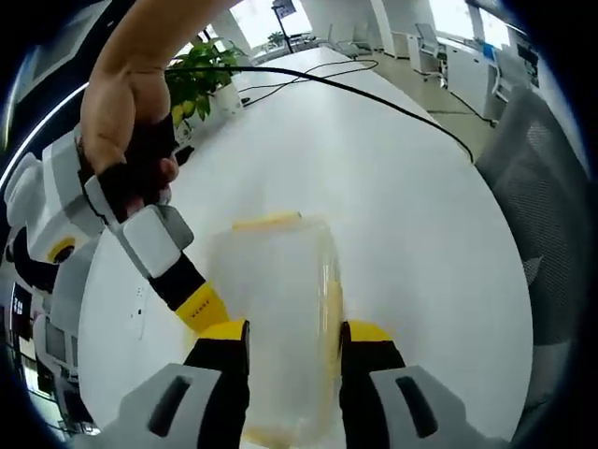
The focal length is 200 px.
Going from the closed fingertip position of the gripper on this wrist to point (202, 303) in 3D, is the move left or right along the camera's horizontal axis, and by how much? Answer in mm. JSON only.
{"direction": "left", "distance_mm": 50}

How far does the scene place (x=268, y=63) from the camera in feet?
3.61

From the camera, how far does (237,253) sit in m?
0.24

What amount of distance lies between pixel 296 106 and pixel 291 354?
0.51 m

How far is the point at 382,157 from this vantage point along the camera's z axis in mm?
252

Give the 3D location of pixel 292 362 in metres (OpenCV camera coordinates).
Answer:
(-0.003, 0.124, 0.159)

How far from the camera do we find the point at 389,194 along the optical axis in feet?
0.72

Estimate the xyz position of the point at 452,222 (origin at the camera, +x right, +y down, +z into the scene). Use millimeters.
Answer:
(178, -11, 173)

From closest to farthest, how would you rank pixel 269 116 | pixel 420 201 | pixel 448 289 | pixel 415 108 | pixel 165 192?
pixel 165 192, pixel 448 289, pixel 420 201, pixel 415 108, pixel 269 116

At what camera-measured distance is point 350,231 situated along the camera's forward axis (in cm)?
21.1

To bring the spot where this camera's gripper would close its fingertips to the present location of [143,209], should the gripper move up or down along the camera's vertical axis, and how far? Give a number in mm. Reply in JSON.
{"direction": "up", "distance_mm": 61}

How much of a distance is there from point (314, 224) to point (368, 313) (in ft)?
0.38

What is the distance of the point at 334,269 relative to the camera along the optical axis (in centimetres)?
19.5

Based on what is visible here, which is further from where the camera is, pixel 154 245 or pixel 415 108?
pixel 415 108

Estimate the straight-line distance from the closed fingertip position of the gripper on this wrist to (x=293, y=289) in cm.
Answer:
7.5

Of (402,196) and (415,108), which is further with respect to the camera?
(415,108)

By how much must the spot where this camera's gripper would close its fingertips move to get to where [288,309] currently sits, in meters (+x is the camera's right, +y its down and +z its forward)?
(-0.006, 0.027, 0.065)

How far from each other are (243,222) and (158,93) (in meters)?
0.21

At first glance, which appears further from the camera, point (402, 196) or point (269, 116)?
point (269, 116)

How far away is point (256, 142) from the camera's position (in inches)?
14.88

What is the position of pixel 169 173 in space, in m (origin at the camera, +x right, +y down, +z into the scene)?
(-0.087, -0.040, 0.111)

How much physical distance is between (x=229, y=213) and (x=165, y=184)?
6.90 inches

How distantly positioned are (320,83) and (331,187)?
467mm

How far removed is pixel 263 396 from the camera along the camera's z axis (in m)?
0.15

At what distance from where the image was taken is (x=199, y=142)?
0.51 metres

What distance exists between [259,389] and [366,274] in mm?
162

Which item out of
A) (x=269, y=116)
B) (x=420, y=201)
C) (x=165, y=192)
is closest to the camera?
(x=165, y=192)
